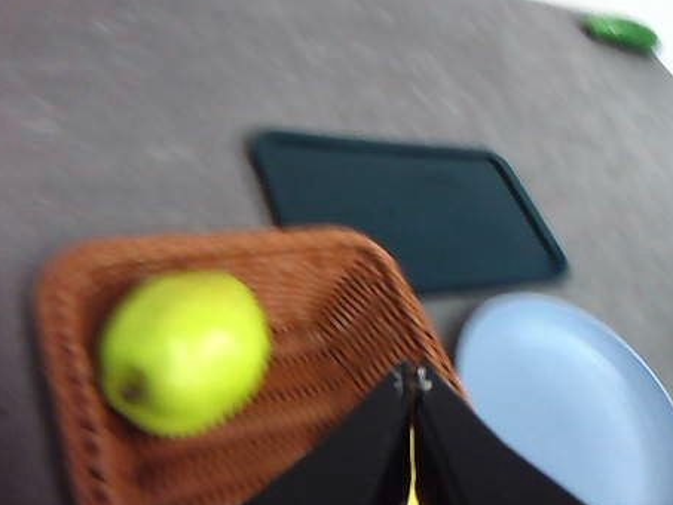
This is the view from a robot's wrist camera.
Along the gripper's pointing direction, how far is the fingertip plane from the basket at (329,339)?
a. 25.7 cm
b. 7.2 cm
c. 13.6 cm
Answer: a.
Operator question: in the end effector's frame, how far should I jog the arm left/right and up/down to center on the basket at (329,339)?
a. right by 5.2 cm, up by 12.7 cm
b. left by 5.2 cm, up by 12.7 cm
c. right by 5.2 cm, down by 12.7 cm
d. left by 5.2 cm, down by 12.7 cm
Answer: d.
